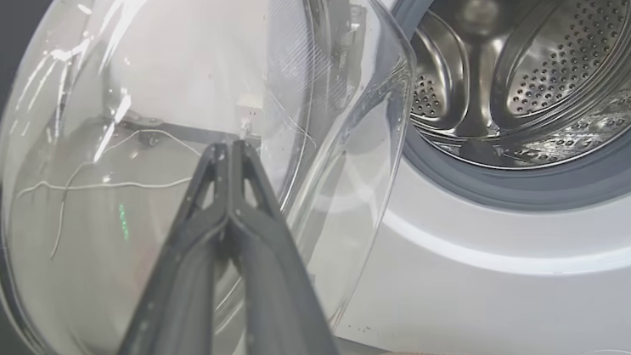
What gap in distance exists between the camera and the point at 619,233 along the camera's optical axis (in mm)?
555

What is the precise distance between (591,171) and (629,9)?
0.389 meters

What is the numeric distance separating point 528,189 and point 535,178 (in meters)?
0.018

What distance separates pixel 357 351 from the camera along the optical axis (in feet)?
2.362

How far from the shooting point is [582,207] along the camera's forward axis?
21.58 inches

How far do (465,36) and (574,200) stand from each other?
1.321ft

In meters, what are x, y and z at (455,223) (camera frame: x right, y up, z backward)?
(0.176, -0.057, -0.586)

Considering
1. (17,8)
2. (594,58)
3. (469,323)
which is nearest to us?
(17,8)

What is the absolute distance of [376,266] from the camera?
0.621 m

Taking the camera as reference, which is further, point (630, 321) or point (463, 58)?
point (463, 58)

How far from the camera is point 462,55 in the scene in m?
0.840

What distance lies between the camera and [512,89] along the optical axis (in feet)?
2.845

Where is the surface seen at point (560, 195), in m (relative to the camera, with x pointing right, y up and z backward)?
(0.283, -0.019, -0.545)

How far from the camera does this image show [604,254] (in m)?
0.568

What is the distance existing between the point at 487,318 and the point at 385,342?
157 millimetres

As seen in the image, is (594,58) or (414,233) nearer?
(414,233)

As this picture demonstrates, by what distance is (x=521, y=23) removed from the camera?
796 mm

